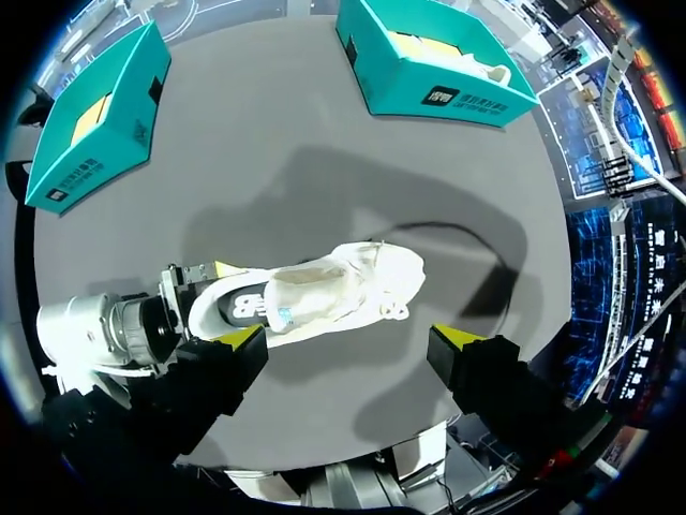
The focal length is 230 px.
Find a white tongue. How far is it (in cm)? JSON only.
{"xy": [306, 294], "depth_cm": 22.4}
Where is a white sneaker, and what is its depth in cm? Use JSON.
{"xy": [362, 284], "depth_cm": 24.6}
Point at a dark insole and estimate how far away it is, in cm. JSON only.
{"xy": [241, 306], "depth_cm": 24.7}
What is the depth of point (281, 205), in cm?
30.5
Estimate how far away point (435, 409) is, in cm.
33.5
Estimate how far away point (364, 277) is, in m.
0.249
